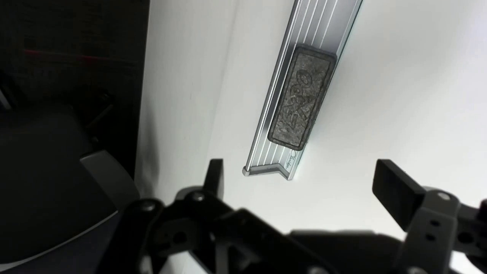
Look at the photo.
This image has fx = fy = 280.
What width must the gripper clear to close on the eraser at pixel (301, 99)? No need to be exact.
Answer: 5 centimeters.
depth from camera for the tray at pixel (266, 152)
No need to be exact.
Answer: 42 centimeters.
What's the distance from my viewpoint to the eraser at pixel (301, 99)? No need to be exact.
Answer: 35 centimeters.
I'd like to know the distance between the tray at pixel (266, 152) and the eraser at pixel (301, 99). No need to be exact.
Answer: 11 centimeters.
